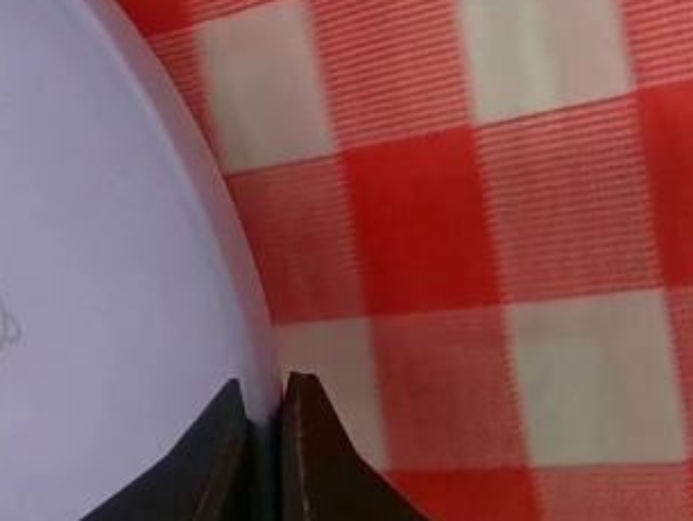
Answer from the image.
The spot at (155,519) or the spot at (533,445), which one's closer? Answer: The spot at (155,519)
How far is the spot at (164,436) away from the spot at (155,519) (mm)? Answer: 84 millimeters
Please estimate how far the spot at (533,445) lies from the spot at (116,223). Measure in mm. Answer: 87 millimeters
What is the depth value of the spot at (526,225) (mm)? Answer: 163 millimeters
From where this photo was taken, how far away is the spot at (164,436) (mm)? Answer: 167 millimeters
